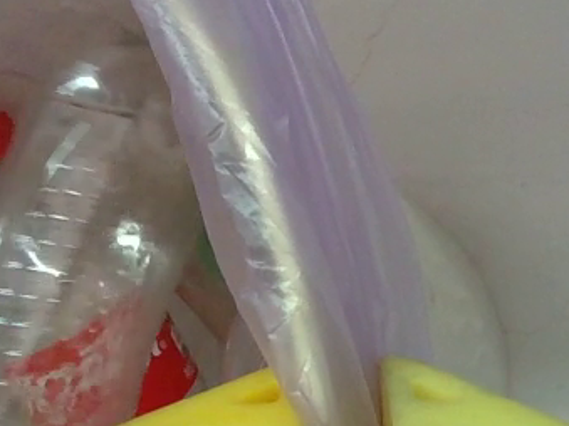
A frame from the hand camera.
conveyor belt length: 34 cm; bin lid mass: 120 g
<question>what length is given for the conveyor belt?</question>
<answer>The conveyor belt length is given as 34 cm.</answer>
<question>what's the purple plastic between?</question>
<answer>The purple plastic is between the two yellow gripper jaws.</answer>
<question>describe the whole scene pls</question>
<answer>Two yellow gripper jaws at the bottom of the view have a strip of thin, shiny purple plastic between them. On the left is clear, ribbed plastic that looks like a bottle, with some red patches around it. The right side is mostly a plain pale surface.</answer>
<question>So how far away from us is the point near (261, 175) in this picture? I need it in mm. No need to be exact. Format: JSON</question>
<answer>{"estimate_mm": 80}</answer>
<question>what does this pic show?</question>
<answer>A close-up of a yellow gripper holding a piece of translucent purple plastic, with a clear ribbed plastic item to the left.</answer>
